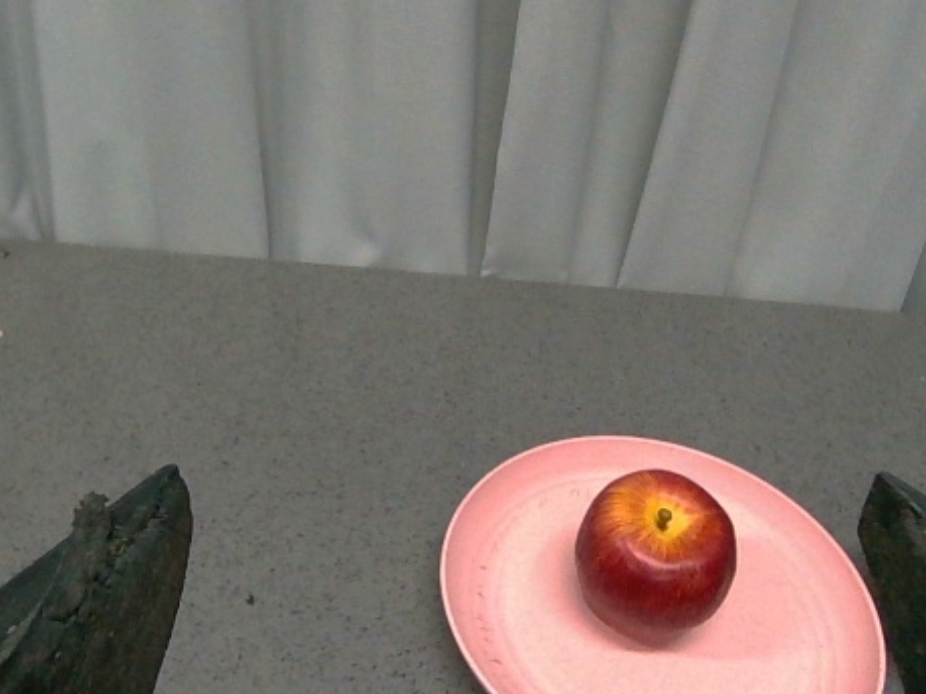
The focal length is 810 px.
- Using camera axes x forward, y right, z up, what displacement in inches would take the gripper's fingertips to the apple?
= (11.2, 3.6, -2.9)
